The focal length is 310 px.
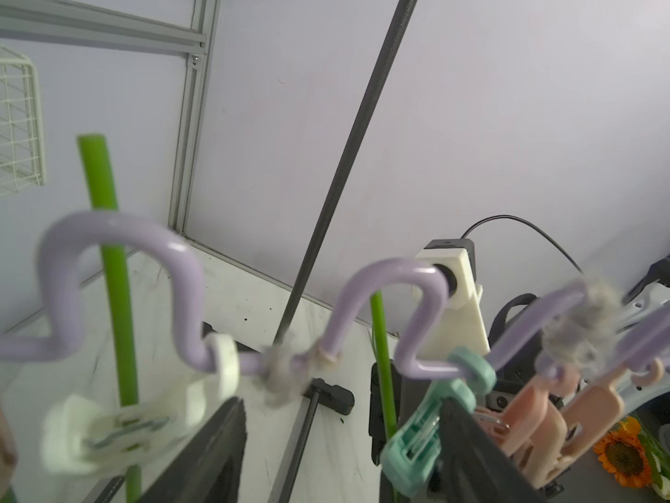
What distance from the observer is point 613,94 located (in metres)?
0.495

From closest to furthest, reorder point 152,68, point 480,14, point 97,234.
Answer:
point 97,234 < point 480,14 < point 152,68

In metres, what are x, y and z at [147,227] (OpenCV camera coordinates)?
(-0.042, -0.005, 0.071)

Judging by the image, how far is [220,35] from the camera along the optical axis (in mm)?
579

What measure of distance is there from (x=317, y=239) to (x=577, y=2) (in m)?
0.534

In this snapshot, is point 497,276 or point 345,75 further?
point 497,276

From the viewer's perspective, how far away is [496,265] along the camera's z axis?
0.673 meters

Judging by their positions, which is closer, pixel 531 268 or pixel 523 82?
pixel 523 82

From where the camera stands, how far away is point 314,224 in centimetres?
71.3

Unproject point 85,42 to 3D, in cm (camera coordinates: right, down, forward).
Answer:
(-31.9, -25.1, 39.6)

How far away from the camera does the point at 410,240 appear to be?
684 millimetres

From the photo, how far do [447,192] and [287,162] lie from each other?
13.51 inches

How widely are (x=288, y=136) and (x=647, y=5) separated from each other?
618 millimetres

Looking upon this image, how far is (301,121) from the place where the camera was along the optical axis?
0.618 meters

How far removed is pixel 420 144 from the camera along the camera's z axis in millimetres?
590

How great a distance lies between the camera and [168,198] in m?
0.722

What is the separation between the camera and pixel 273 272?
0.797 meters

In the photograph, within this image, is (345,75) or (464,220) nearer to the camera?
(345,75)

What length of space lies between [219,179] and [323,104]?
29.3cm

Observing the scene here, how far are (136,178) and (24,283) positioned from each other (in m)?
0.228

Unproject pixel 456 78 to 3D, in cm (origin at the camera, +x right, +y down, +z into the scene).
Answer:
(21.7, -28.8, 53.0)

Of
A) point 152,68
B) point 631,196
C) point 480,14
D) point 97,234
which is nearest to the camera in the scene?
point 97,234

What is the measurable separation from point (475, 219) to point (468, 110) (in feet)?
0.671
